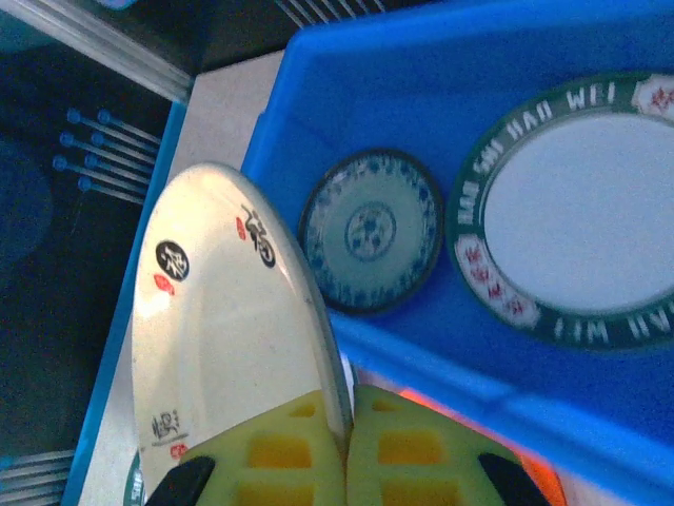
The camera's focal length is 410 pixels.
closest between the point at (93,312) and the green-rimmed plate at (577,211) = green-rimmed plate at (577,211)
depth reading for the point at (303,427) (centimetres) = 7.2
distance camera to the point at (437,84) (centimetres) = 34.8
the point at (472,157) depth (centimetres) = 30.7
